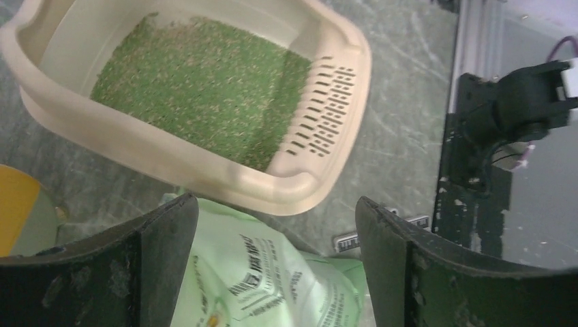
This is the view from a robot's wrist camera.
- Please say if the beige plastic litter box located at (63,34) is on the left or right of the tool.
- Pretty sure it's left.
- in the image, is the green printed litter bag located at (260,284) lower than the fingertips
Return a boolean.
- True.
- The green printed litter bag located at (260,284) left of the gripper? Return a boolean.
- True
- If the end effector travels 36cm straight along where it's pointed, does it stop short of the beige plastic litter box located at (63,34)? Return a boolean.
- False
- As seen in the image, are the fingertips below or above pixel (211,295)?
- In the image, the fingertips are above pixel (211,295).
